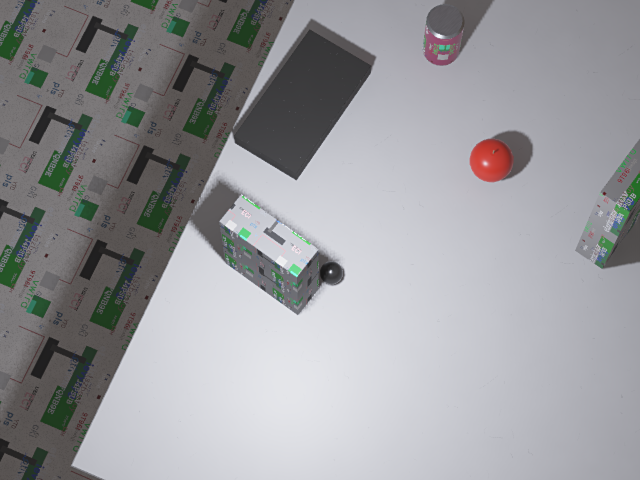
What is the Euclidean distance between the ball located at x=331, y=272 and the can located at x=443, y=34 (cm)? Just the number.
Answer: 45
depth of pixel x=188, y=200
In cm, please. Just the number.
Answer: 411
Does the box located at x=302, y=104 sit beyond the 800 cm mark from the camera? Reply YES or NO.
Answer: NO.
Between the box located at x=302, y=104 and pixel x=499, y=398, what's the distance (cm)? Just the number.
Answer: 62
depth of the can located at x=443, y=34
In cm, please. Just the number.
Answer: 320
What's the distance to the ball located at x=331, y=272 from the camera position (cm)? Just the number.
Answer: 315
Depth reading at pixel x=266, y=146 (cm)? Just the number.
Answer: 322
